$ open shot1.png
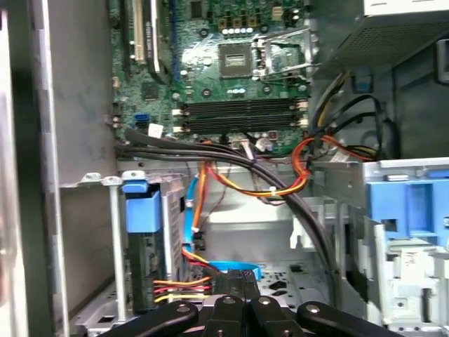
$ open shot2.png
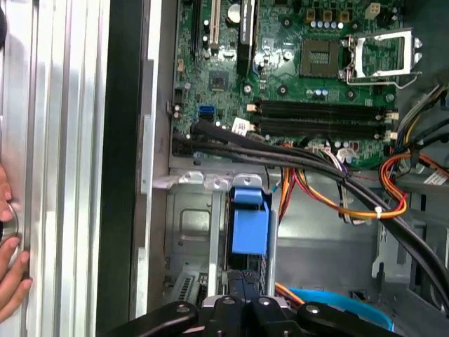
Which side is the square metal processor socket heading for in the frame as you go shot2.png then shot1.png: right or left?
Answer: Left.
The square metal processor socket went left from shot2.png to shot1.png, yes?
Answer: Yes.
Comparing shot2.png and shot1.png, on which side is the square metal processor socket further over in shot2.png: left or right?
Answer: Right.
